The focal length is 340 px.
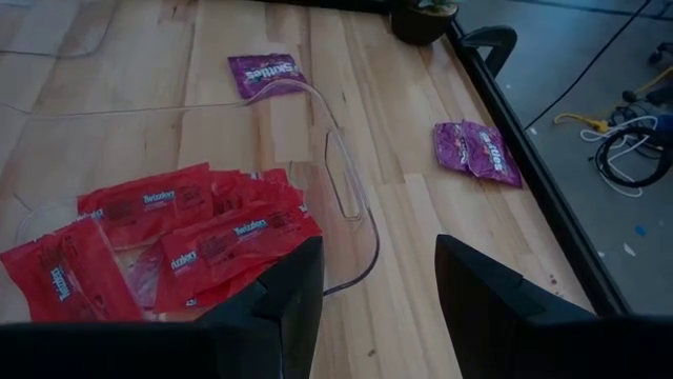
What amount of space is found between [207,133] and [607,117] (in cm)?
261.7

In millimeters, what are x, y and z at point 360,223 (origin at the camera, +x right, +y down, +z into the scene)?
(21, 30, 330)

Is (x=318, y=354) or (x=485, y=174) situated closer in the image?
(x=318, y=354)

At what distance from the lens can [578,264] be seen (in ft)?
1.13

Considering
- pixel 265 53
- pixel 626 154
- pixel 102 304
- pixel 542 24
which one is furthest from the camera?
pixel 542 24

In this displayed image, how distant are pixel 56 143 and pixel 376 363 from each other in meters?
0.34

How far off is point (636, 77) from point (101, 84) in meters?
3.39

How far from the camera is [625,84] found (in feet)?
8.04

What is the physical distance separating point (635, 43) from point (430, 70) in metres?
3.53

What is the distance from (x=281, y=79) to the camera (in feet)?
1.39

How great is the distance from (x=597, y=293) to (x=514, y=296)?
345 millimetres

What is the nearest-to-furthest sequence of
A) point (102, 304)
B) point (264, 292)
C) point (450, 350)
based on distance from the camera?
point (264, 292), point (102, 304), point (450, 350)

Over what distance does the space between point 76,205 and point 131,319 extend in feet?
0.40

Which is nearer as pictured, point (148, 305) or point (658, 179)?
point (148, 305)

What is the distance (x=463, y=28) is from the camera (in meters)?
0.54

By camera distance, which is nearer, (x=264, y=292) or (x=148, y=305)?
(x=264, y=292)

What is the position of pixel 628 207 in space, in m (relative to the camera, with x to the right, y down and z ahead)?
(1.449, 0.078, 1.699)

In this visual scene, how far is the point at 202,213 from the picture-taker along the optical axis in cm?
27.7

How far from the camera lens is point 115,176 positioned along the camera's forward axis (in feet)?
1.01

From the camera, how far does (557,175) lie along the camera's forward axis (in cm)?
173.8

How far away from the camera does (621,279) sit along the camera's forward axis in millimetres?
1424

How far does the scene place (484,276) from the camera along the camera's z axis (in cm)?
7.6

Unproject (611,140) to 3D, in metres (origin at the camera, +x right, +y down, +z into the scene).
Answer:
(1.515, -0.286, 1.885)
